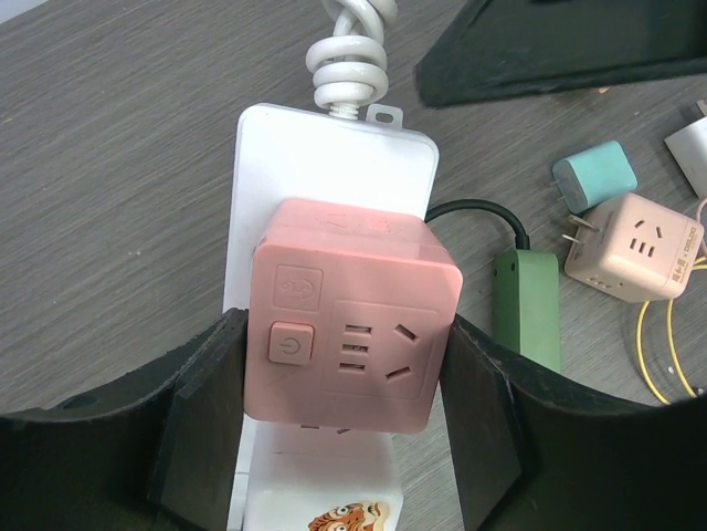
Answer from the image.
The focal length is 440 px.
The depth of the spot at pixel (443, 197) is 338 millimeters.
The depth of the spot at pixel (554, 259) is 287 millimeters.
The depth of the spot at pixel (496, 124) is 348 millimeters.
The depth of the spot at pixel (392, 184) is 171 millimeters.
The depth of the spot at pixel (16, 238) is 326 millimeters.
